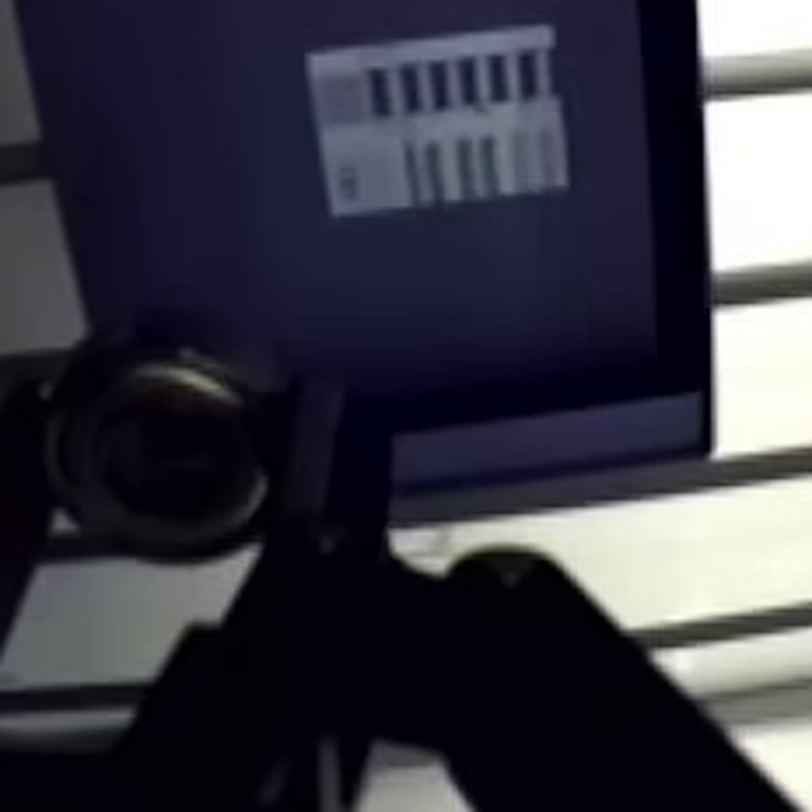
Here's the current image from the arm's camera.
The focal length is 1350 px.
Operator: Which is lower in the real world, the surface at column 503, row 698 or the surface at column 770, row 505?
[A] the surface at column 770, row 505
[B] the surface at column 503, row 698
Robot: [A]
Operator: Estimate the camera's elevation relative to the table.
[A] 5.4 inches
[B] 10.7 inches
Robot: [B]
